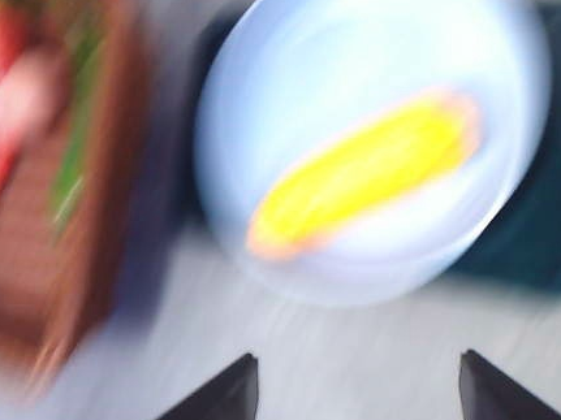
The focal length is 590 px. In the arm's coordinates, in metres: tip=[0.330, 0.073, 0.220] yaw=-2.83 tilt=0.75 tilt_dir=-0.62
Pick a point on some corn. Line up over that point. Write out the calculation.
Corn: pixel (363, 170)
Spot straight below the gripper: (545, 362)
Error right in the picture ≈ -0.068 m
Error up in the picture ≈ 0.090 m
Picture right, in the arm's axes = (cos(yaw), sin(yaw)) = (cos(-2.83), sin(-2.83)) = (-0.952, -0.307)
Picture up, in the arm's axes = (-sin(yaw), cos(yaw)) = (0.307, -0.952)
Move = error right * picture right + error up * picture up = -0.068 * (-0.952, -0.307) + 0.090 * (0.307, -0.952) = (0.092, -0.065) m
New position = tip + move = (0.330, 0.073) + (0.092, -0.065) = (0.422, 0.008) m
Length of the move = sqrt(0.092^2 + (-0.065)^2) = 0.113 m
Lined up before moving (within 0.02 m)? 0.113 >= 0.02, so no
